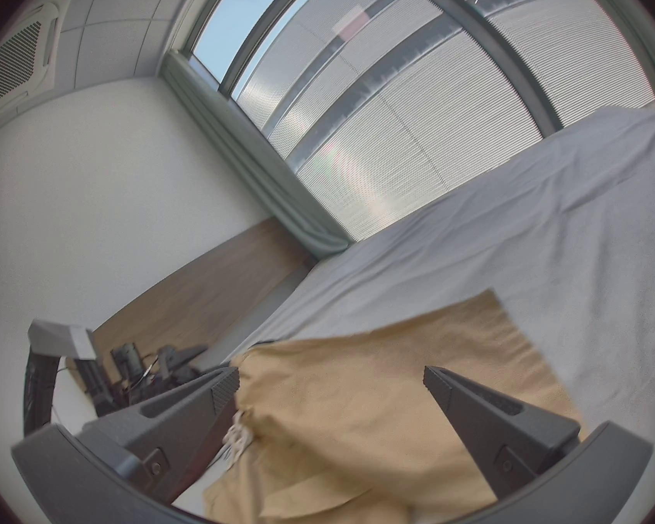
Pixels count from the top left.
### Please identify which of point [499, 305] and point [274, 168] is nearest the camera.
point [499, 305]

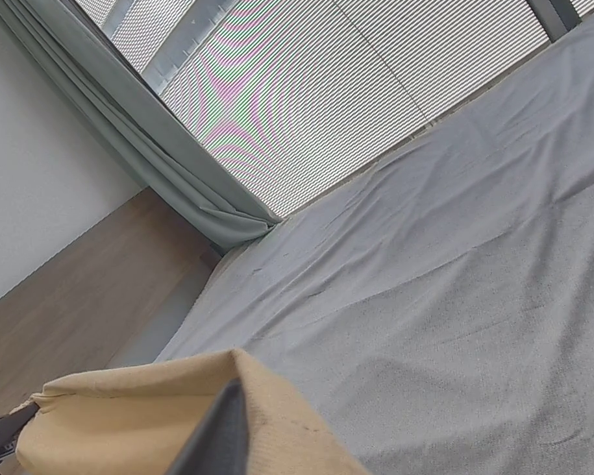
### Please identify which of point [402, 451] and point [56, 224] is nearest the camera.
point [402, 451]

